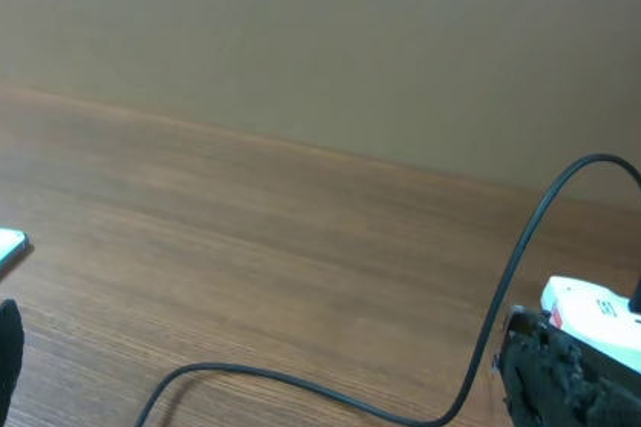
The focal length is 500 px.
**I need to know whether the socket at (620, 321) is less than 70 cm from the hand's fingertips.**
yes

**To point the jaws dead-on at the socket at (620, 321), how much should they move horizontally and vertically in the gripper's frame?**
21.9 cm to the right and 15.0 cm down

